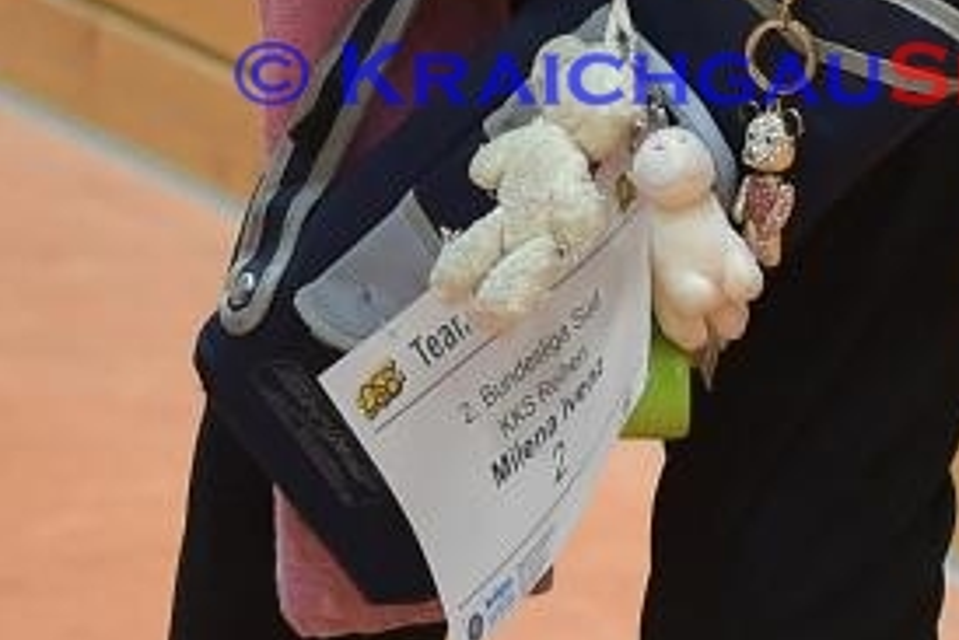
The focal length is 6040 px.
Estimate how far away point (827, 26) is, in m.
2.614
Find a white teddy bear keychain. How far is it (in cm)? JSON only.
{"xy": [540, 190], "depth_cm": 260.4}
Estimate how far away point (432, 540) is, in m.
2.668
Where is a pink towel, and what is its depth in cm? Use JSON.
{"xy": [309, 12], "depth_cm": 274.6}
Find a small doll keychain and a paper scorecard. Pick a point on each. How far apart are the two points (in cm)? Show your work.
Small doll keychain: at (775, 127), depth ~ 260.0 cm
Paper scorecard: at (502, 424), depth ~ 267.4 cm
Difference across the image ~ 17.9 cm
Depth difference = 267.4 - 260.0 = 7.4 cm
Total distance = sqrt(difference across the image**2 + depth difference**2) = sqrt(17.9**2 + 7.4**2) = 19.4 cm
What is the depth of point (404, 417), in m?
2.664
